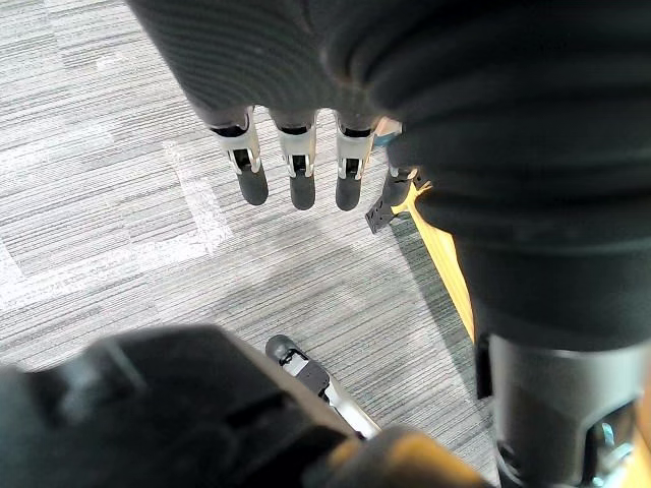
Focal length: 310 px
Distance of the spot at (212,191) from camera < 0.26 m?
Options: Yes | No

No

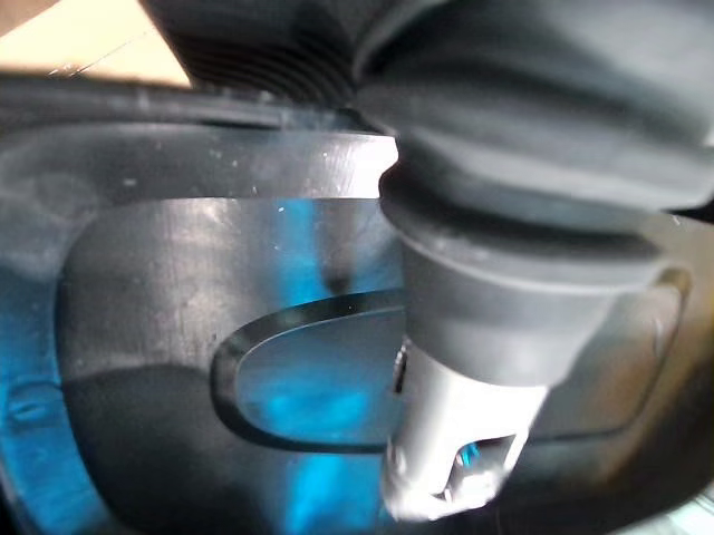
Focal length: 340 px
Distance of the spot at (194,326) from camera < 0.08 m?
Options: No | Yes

No

